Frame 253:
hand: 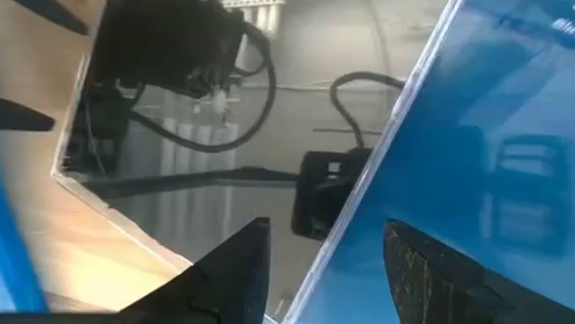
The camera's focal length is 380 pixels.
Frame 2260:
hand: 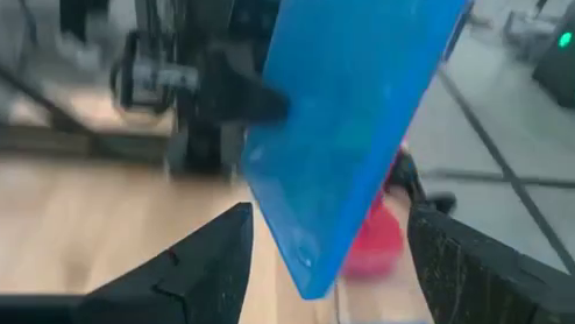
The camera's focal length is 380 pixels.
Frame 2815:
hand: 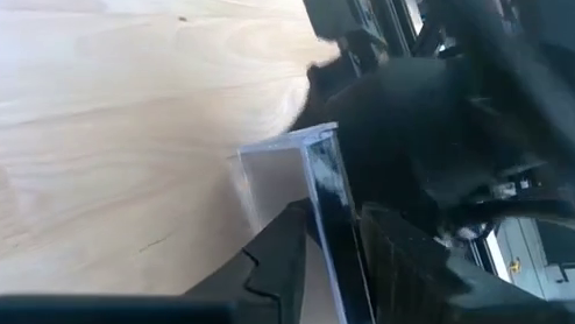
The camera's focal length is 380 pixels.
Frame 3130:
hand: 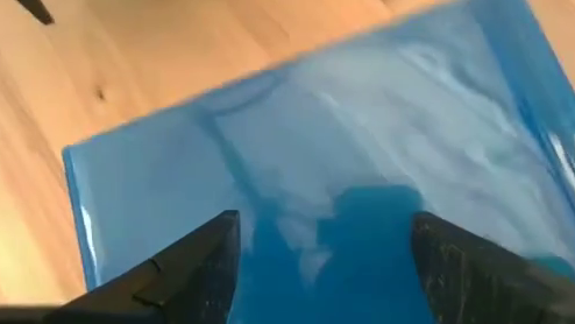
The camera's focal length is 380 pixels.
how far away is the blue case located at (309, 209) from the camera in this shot 0.136 m.
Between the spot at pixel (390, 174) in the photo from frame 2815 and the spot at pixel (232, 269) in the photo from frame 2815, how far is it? Somewhere around 0.069 m.
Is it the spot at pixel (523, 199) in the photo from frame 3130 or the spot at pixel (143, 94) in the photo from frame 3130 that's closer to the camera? The spot at pixel (523, 199) in the photo from frame 3130.
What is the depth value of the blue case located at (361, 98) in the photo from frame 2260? 0.163 m, roughly.
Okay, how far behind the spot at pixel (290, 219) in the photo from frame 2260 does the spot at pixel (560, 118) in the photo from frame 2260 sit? My estimate is 2.550 m.
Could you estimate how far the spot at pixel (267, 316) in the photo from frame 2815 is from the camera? Estimated at 0.056 m.
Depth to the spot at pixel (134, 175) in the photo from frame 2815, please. It's 0.180 m away.
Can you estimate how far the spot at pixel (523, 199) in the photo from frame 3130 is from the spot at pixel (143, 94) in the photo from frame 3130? I'd say 0.148 m.
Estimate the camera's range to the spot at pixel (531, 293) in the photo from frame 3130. The spot at pixel (531, 293) in the photo from frame 3130 sits about 0.060 m away.
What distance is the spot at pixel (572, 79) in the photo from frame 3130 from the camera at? Estimated at 0.124 m.
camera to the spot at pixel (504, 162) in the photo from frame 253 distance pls Depth: 0.118 m.
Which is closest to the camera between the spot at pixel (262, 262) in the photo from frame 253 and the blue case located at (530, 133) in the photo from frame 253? The spot at pixel (262, 262) in the photo from frame 253 is closest.
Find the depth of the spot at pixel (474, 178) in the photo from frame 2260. 2.095 m or so.
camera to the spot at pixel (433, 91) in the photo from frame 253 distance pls That's 0.122 m.
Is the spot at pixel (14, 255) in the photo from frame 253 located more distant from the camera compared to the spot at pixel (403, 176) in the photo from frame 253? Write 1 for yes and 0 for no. 1
